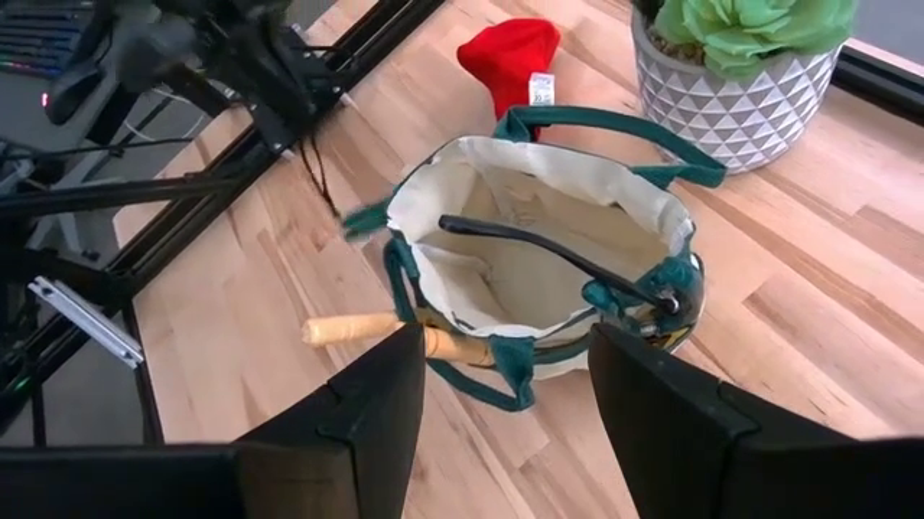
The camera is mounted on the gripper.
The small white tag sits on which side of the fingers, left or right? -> Right
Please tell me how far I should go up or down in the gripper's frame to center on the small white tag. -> 2.3 inches up
